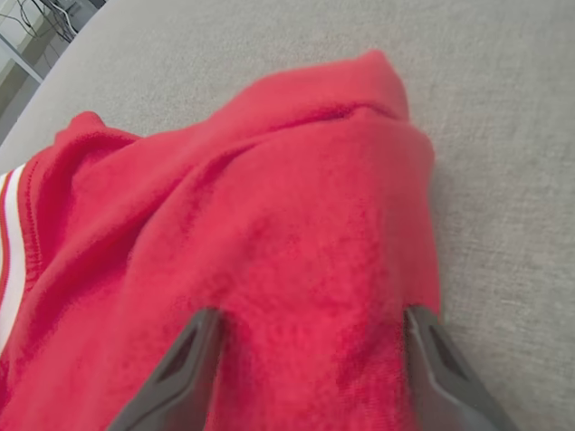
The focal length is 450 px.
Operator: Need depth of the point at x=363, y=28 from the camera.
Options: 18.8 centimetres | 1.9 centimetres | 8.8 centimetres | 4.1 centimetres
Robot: 18.8 centimetres
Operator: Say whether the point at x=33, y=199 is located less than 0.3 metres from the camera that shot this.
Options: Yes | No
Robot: Yes
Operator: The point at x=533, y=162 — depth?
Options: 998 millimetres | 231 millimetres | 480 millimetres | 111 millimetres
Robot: 111 millimetres
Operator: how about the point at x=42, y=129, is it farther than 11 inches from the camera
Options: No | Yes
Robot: Yes
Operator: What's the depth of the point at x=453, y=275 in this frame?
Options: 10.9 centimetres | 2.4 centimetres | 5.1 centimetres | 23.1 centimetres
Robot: 10.9 centimetres
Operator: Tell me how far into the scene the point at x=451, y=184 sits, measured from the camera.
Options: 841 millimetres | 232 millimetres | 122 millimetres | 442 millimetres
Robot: 122 millimetres
